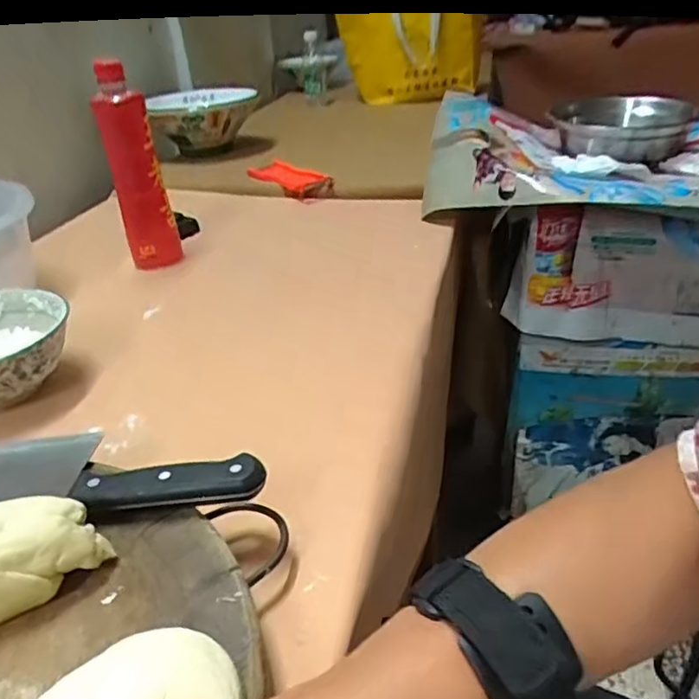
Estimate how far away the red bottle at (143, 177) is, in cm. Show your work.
Endpoints: (106, 58), (162, 267)
True size ≈ 25.5 cm
Size in the image = √((162 − 106)² + (267 − 58)²) = 216 px
Focal length ≈ 610 px
Distance from the camera = focal length × true size ÷ size in the image = 610 × 25.5 ÷ 216 = 72.0 cm
